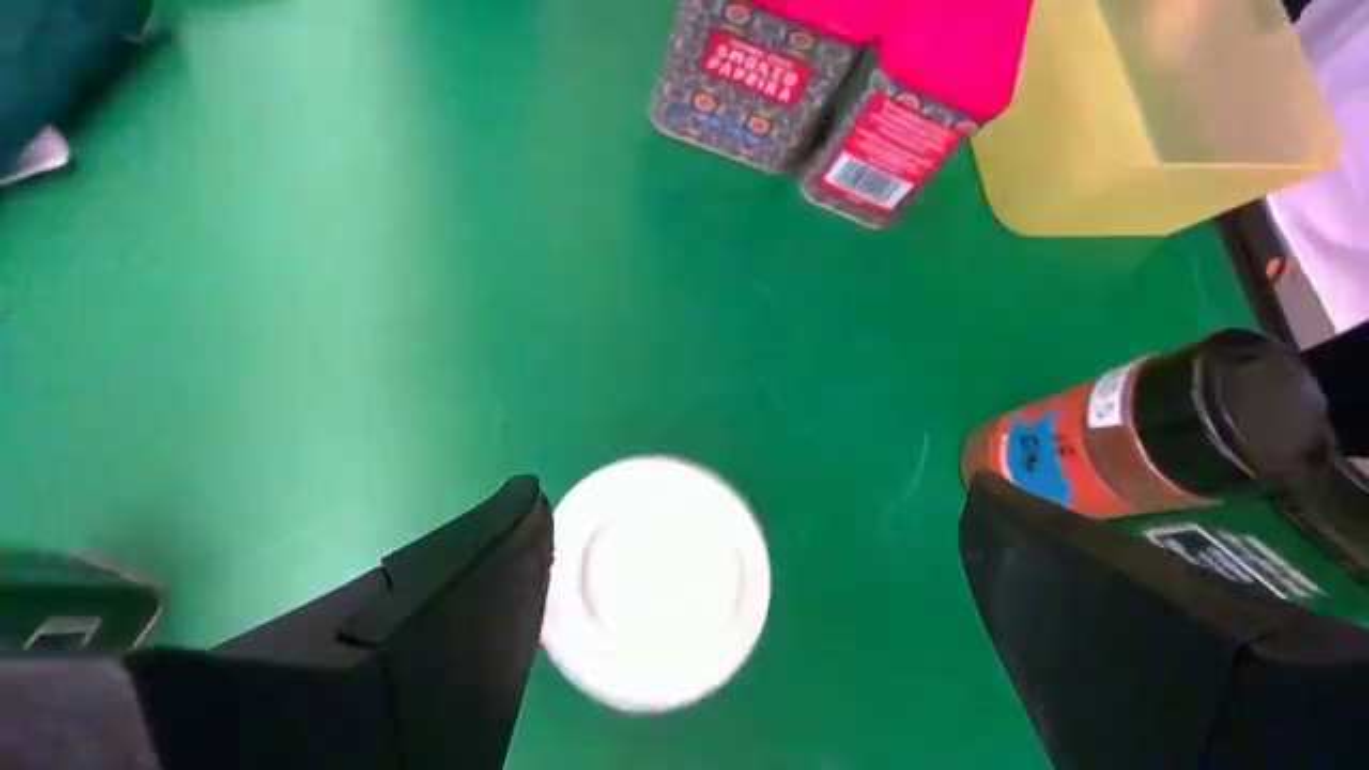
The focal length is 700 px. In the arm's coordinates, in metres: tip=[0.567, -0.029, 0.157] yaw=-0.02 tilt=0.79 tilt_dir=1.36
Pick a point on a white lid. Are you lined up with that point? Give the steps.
White lid: pixel (657, 597)
Going straight down, the gripper lands at: (722, 543)
Error right in the image ≈ -0.012 m
Error up in the image ≈ -0.010 m
Image right, in the arm's axes = (cos(yaw), sin(yaw)) = (cos(-0.02), sin(-0.02)) = (1.000, -0.020)
Image up, in the arm's axes = (-sin(yaw), cos(yaw)) = (0.020, 1.000)
Move = error right · image right + error up · image up = -0.012 · (1.000, -0.020) + (-0.010) · (0.020, 1.000) = (-0.012, -0.010) m
Target = tip + move = (0.567, -0.029) + (-0.012, -0.010) = (0.555, -0.039) m
Distance to move = √((-0.012)² + (-0.010)²) = 0.016 m
Lined up (within 0.02 m)? 0.016 < 0.02, so yes
